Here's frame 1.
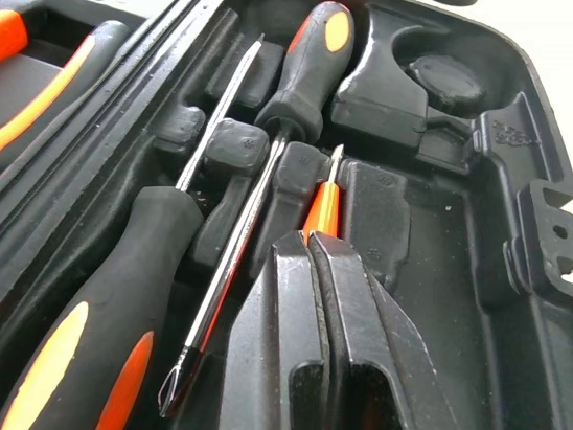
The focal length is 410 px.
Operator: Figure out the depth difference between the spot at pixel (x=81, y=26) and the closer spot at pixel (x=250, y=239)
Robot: 4.1 centimetres
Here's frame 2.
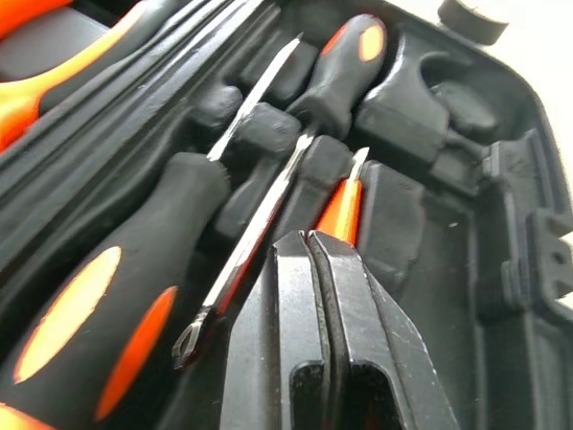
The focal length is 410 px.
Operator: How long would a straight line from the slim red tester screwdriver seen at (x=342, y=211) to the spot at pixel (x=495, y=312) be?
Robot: 5.9 centimetres
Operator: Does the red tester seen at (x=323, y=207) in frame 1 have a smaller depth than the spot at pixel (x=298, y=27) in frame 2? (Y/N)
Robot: Y
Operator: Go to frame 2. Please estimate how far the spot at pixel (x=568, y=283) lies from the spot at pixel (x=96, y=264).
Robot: 13.3 centimetres
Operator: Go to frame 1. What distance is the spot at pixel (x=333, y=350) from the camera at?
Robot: 6.1 centimetres
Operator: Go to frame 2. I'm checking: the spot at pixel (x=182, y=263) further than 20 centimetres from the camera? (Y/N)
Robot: N
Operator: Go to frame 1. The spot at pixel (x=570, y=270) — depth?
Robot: 12.0 centimetres
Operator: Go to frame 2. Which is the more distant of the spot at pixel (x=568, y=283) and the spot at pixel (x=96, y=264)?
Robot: The spot at pixel (x=568, y=283)
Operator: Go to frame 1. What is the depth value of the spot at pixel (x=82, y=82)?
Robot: 12.7 centimetres
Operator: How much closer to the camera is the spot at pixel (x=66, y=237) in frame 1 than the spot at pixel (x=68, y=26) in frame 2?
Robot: 3.9 centimetres
